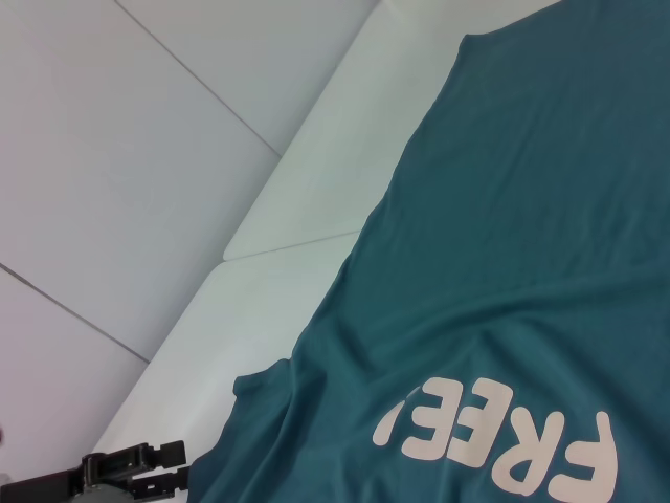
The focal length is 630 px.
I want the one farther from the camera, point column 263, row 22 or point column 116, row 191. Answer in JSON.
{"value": "point column 263, row 22"}
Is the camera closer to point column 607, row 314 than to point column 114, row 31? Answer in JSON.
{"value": true}
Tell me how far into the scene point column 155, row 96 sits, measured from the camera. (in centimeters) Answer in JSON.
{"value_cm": 91.7}
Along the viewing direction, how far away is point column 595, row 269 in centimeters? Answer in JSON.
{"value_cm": 39.0}
